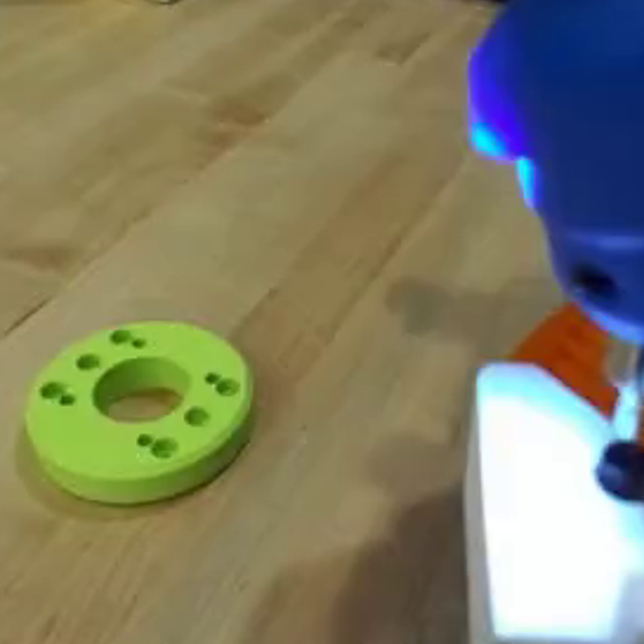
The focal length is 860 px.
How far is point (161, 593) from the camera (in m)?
0.305
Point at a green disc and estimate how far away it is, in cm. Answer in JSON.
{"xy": [121, 463], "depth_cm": 32.3}
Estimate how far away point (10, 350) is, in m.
0.392
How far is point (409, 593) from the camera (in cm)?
31.4
